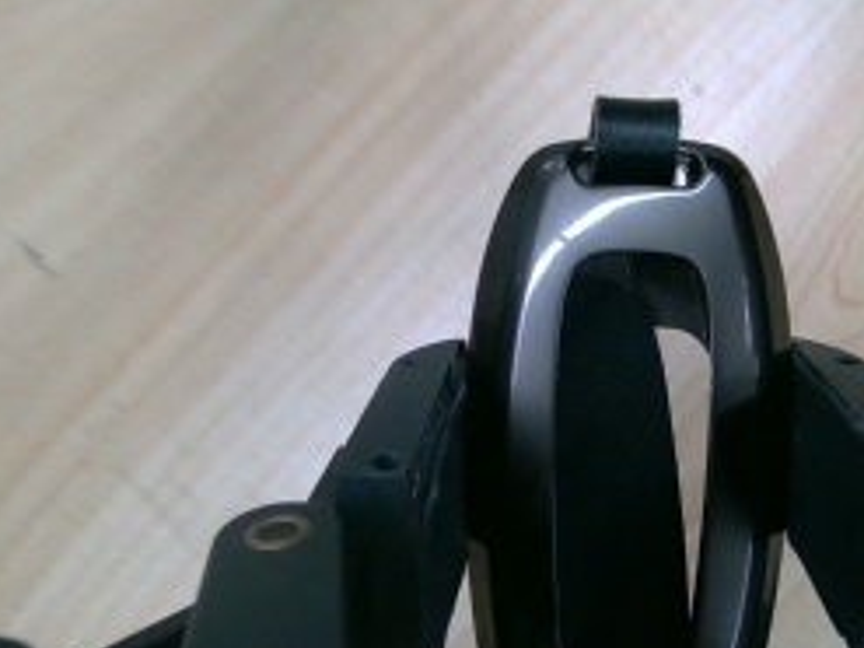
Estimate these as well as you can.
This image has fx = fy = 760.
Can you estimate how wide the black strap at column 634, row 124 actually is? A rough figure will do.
approx. 0.01 metres

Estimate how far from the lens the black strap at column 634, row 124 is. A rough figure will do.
approx. 0.09 metres

